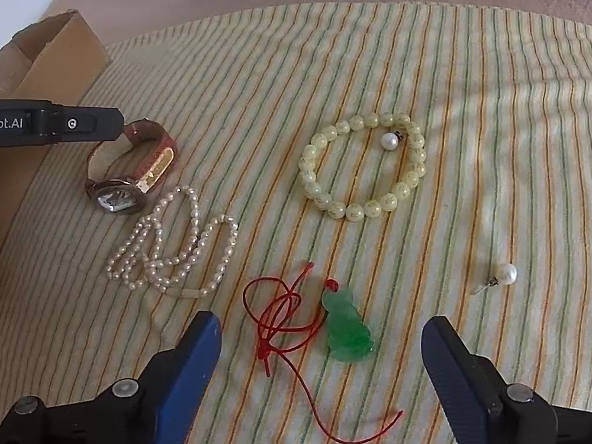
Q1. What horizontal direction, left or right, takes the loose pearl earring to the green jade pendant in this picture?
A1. Left.

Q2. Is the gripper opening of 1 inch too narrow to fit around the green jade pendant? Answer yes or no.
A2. No.

